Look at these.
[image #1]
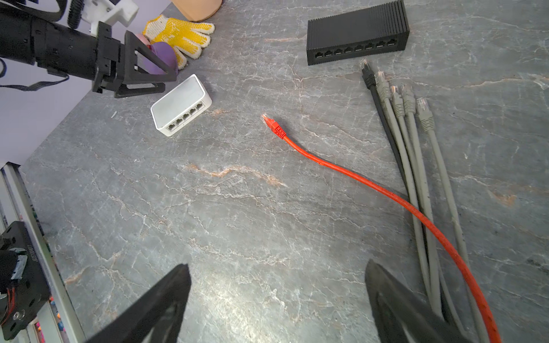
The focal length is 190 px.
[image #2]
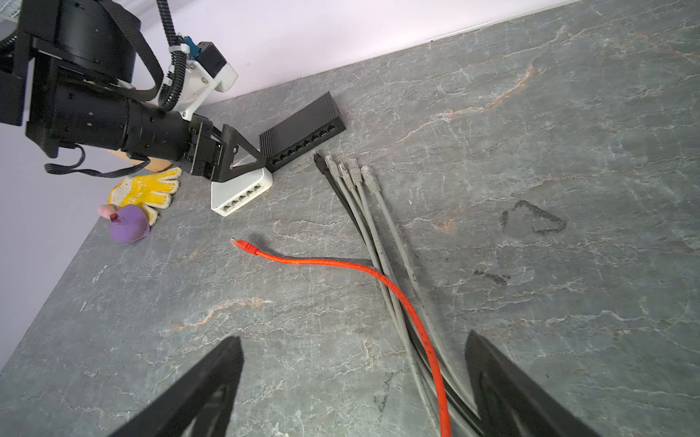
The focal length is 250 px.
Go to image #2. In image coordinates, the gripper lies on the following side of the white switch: right.
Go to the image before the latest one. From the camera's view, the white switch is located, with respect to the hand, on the left.
